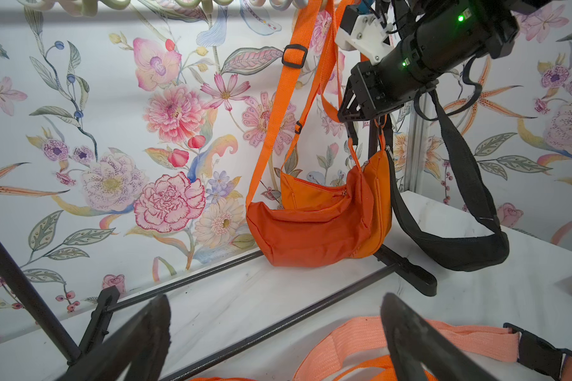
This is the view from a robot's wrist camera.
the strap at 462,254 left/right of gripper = Right
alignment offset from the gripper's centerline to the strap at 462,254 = Right 284mm, down 147mm
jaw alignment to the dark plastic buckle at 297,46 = Right 34mm, up 120mm
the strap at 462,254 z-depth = 325mm
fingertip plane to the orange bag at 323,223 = 308mm
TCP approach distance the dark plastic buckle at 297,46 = 337mm
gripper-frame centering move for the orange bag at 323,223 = Right 98mm, down 182mm
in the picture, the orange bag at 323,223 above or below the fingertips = Above
